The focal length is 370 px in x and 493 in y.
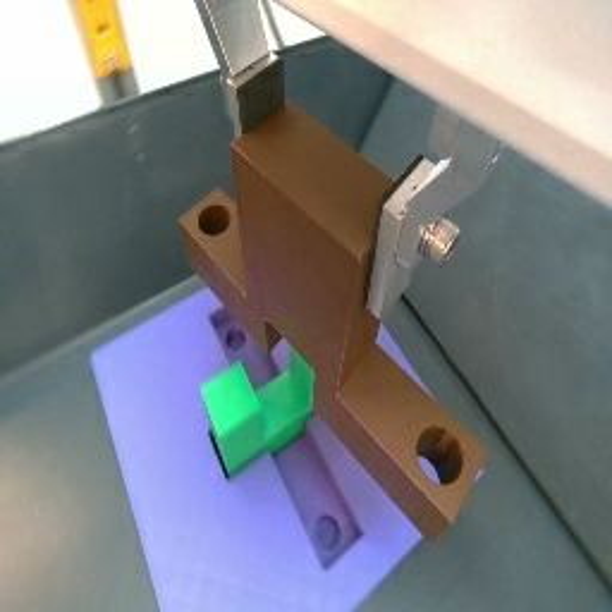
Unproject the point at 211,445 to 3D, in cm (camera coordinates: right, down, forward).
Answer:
(-6.6, 7.9, 28.1)

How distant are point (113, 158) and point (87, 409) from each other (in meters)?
0.174

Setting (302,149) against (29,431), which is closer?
(302,149)

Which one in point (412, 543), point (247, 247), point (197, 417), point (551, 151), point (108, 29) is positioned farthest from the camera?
point (108, 29)

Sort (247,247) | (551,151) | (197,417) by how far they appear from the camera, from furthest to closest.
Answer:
(197,417) > (247,247) > (551,151)

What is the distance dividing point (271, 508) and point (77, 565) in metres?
0.160

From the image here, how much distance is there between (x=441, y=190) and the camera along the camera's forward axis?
102 millimetres

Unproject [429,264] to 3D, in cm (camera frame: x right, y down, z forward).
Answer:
(13.9, -3.3, 39.9)

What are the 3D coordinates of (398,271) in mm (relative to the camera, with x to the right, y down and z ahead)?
(32, -8, 120)

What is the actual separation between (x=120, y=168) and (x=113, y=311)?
114mm

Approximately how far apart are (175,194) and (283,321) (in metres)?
0.247

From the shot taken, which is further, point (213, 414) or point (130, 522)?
point (130, 522)

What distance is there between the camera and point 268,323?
0.198m

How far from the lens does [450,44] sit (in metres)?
0.066

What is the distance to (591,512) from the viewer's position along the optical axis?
303 mm

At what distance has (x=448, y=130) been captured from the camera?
0.096 meters

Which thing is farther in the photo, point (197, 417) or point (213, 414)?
point (197, 417)

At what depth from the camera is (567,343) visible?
319 mm

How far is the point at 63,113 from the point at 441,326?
14.95 inches

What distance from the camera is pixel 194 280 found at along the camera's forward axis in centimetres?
41.8

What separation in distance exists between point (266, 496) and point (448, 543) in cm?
16.0

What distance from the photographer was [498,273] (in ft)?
1.165

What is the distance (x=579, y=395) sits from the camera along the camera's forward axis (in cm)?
31.2
